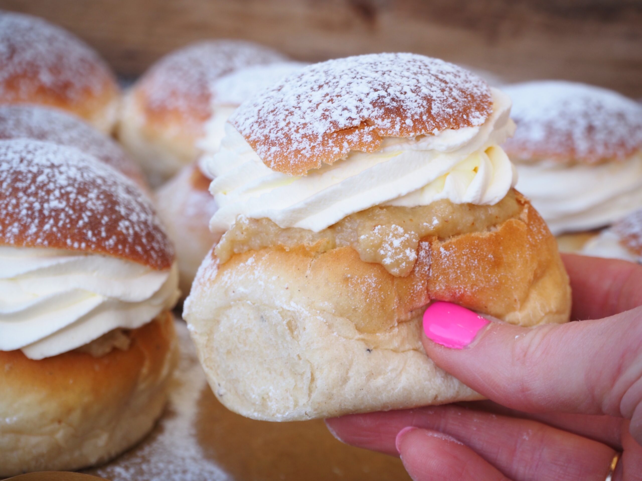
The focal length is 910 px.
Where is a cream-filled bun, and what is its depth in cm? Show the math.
Pixel: (364, 236)
Endpoints: (229, 406), (483, 83)
Span in the image = √((483 - 229)² + (406 - 83)²) = 411 px
True span ≈ 9.3 cm
Depth = focal length × true span / span in the image = 910 × 9.3 / 411 = 20.6 cm
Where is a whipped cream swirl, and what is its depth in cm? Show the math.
Pixel: (366, 175)
Endpoints: (214, 196), (507, 158)
Span in the image = √((507 - 214)² + (196 - 158)²) = 295 px
True span ≈ 6.7 cm
Depth = focal length × true span / span in the image = 910 × 6.7 / 295 = 20.7 cm
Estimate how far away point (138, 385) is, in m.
0.252
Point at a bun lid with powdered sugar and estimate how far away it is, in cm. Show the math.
Pixel: (358, 107)
Endpoints: (239, 130), (485, 84)
Span in the image = √((485 - 239)² + (130 - 84)²) = 250 px
True span ≈ 5.6 cm
Depth = focal length × true span / span in the image = 910 × 5.6 / 250 = 20.4 cm
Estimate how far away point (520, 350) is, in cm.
19.3
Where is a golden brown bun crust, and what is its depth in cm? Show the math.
Pixel: (361, 321)
Endpoints: (200, 356), (563, 272)
Span in the image = √((563 - 200)² + (356 - 272)²) = 373 px
True span ≈ 8.5 cm
Depth = focal length × true span / span in the image = 910 × 8.5 / 373 = 20.7 cm
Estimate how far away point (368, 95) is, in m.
0.201
